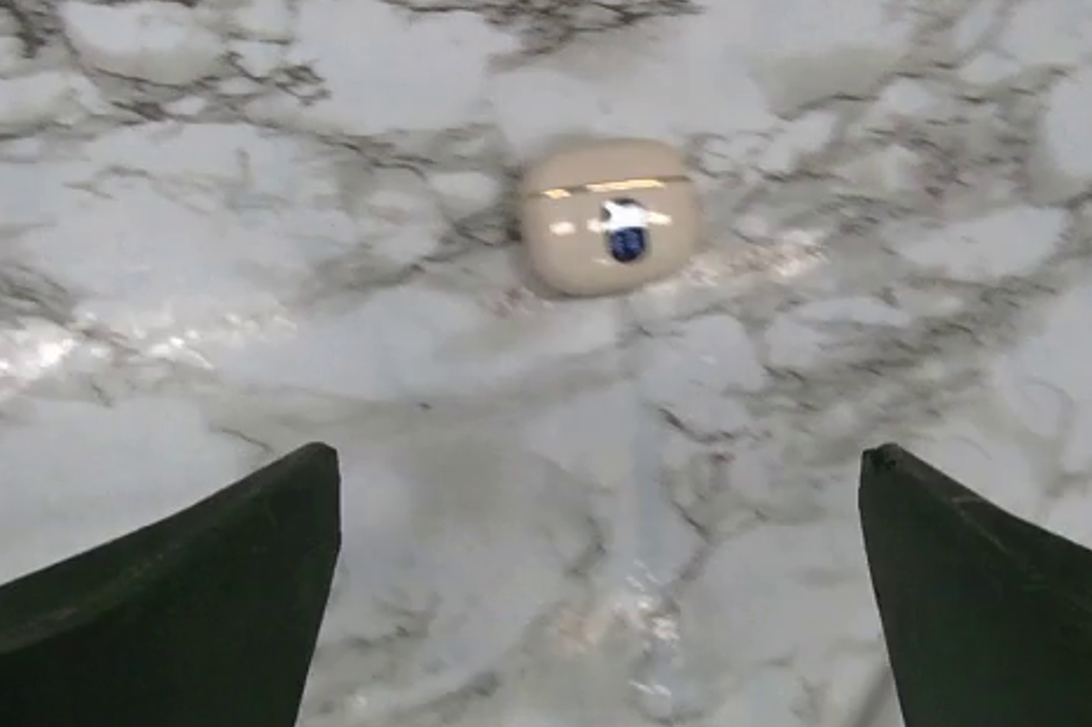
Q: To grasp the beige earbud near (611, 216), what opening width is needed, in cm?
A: 5.3
